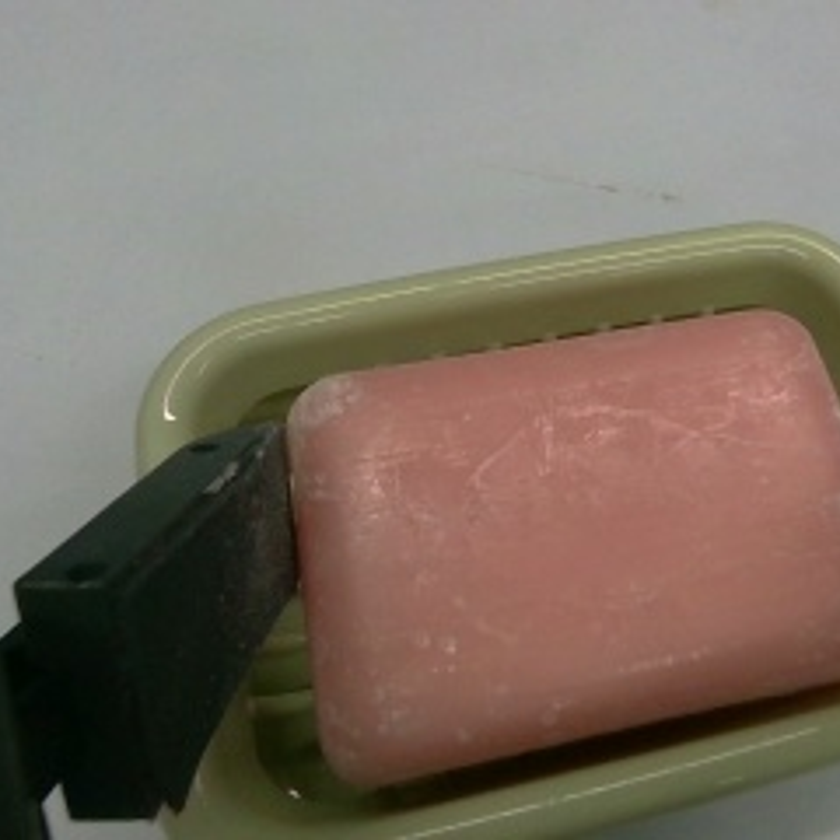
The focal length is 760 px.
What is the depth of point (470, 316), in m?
0.13
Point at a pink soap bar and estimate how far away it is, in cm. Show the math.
Pixel: (600, 561)
Endpoints: (545, 346), (631, 725)
Span in the image = √((631 - 545)² + (725 - 346)²) = 389 px
Actual span ≈ 5.0 cm
Depth = focal length · actual span / span in the image = 760 · 5.0 / 389 = 9.8 cm
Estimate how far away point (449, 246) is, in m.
0.17
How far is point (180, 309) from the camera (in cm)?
15.6
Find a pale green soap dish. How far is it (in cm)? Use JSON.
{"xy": [236, 372], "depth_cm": 12.0}
